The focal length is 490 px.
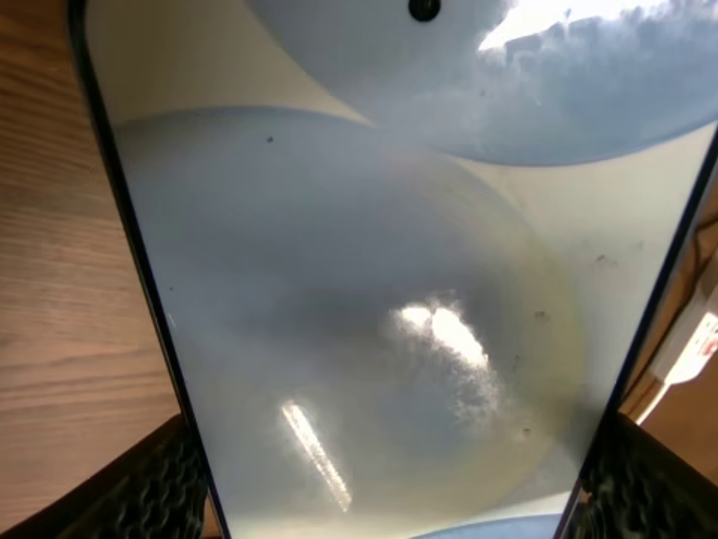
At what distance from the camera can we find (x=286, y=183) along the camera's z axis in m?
0.063

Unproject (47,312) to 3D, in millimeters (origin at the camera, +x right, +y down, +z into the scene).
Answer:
(-172, 23, 273)

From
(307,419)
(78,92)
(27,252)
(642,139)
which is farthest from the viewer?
(27,252)

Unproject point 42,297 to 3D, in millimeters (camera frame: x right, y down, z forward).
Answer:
(-170, 15, 268)

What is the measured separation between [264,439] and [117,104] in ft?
0.187

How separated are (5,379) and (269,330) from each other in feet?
0.950

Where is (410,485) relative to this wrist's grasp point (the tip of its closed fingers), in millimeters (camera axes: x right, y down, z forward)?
(7, 7, -5)

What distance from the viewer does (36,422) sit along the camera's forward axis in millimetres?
307

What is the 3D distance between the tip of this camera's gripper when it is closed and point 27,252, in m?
0.237

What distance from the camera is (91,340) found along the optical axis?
29.0 centimetres

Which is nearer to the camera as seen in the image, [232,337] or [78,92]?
[232,337]

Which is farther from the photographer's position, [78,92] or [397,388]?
[78,92]

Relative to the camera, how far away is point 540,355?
0.075 metres

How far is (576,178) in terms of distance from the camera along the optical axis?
6.2 centimetres

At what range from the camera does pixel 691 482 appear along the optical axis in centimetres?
6.6

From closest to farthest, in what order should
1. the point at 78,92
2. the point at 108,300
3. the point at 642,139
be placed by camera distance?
the point at 642,139, the point at 78,92, the point at 108,300

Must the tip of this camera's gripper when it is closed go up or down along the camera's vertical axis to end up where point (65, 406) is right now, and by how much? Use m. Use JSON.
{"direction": "down", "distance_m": 0.051}

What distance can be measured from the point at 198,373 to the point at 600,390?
6.6cm

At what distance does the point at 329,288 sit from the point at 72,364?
0.934 feet

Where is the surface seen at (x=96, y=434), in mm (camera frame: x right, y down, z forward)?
(-174, 110, 328)

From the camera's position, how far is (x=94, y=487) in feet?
0.211

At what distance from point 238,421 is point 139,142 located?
0.047 metres

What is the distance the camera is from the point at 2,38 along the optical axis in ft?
0.674

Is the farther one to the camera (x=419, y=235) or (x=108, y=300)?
(x=108, y=300)

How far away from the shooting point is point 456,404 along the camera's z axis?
81 millimetres

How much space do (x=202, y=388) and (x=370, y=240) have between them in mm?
38

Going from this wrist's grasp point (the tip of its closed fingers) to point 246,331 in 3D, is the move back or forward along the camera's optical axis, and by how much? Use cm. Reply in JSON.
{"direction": "back", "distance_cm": 2.1}
